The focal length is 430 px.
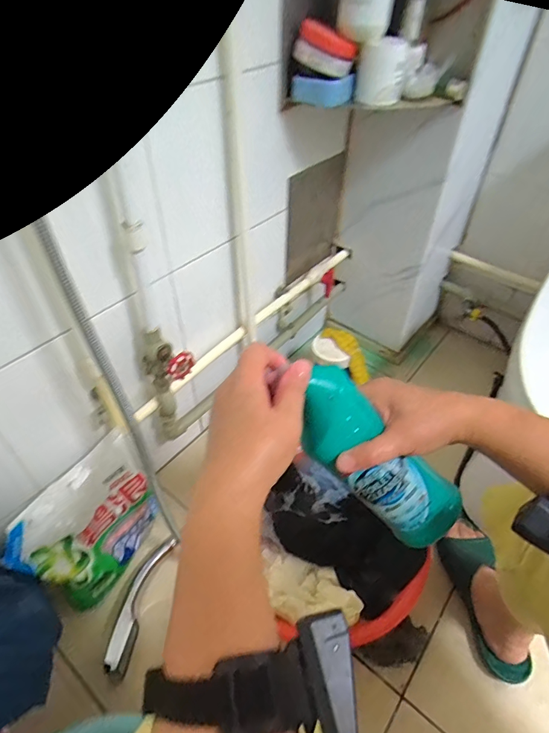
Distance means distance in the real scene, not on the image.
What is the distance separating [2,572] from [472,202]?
118.5 cm

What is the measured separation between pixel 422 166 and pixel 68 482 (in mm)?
891

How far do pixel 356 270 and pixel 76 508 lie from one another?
0.836m

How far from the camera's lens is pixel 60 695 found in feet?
2.314

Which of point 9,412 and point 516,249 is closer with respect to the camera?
point 9,412

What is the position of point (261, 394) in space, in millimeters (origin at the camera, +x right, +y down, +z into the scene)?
(-9, 21, 314)

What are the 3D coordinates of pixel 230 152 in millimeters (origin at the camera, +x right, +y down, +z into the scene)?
(-70, -337, 676)

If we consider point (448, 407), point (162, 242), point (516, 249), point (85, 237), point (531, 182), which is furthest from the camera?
point (516, 249)

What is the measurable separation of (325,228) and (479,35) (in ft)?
1.510

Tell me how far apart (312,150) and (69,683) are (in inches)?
39.59

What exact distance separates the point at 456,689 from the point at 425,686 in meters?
0.050

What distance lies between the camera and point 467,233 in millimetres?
1156

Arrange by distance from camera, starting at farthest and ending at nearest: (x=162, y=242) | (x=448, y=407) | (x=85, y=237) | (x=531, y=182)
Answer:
(x=531, y=182), (x=162, y=242), (x=85, y=237), (x=448, y=407)

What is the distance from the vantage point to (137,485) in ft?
2.575

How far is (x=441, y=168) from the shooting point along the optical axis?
0.854 m

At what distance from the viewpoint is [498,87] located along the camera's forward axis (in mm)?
881

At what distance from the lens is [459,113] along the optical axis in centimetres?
71.2

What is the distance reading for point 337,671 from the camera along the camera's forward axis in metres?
0.242

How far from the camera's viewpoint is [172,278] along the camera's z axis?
731 mm

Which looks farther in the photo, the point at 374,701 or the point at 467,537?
the point at 467,537

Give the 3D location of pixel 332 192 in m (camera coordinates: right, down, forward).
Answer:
(0.129, -0.386, 0.952)

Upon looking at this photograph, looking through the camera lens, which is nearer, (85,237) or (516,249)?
(85,237)

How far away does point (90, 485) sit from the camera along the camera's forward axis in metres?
0.733
